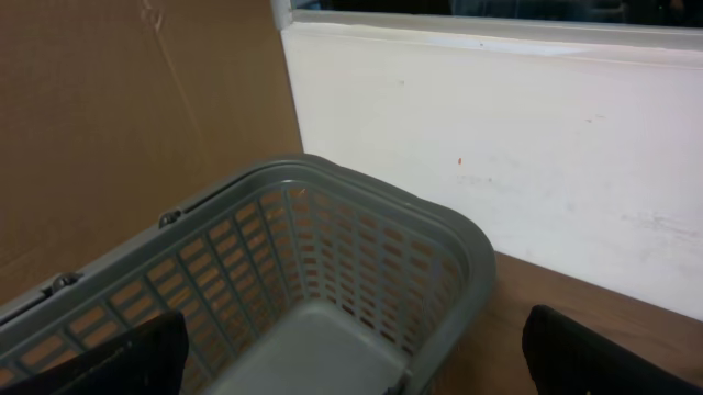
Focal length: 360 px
How far must the end effector move forward until its tips are level with the grey plastic lattice basket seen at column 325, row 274 in centimetres? Roughly is fine.
33 cm

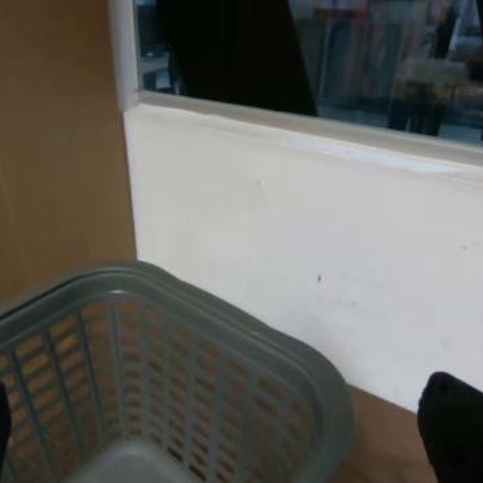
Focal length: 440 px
How far must the end effector move forward until its tips are level with the grey plastic lattice basket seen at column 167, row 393 in centimetres? Roughly is fine.
28 cm

